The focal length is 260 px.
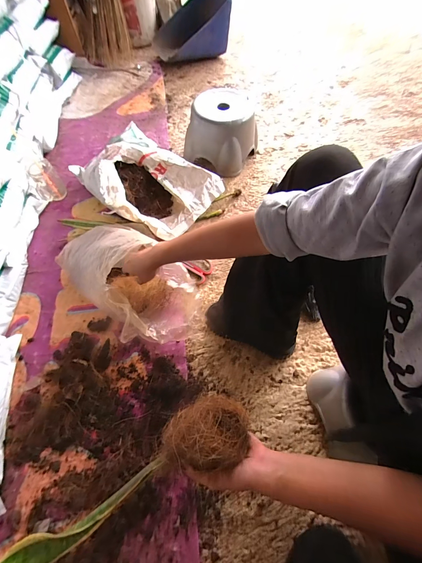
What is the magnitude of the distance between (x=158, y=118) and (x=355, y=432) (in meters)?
1.243

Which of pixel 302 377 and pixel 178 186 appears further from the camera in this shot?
pixel 178 186

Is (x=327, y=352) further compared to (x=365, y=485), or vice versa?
(x=327, y=352)

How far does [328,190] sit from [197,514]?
0.626 metres

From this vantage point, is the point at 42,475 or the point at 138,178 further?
the point at 138,178

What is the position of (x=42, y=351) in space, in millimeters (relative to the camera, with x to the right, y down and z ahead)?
(-431, 177, 675)

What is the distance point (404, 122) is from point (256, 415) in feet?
4.215

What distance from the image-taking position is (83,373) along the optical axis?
2.056 ft

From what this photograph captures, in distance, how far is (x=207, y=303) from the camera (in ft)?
2.432

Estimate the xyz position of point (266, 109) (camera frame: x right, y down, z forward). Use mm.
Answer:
(236, -745, 1132)

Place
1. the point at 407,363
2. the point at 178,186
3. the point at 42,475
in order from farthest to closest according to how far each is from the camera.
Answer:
the point at 178,186
the point at 42,475
the point at 407,363

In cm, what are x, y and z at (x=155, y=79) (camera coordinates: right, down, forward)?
(-27.3, -99.1, 127.2)

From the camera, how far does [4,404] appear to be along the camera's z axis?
1.931ft

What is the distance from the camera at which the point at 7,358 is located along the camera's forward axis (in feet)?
2.059

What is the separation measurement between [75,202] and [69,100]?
64.3 centimetres

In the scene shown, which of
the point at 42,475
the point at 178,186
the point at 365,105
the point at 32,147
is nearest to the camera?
the point at 42,475

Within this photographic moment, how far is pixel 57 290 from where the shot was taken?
0.761 m

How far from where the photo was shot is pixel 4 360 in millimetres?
623

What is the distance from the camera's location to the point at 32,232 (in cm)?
83.2

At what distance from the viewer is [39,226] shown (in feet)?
2.816

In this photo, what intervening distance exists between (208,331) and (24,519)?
513 millimetres

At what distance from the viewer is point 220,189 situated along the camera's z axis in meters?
0.858

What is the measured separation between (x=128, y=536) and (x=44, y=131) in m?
1.242
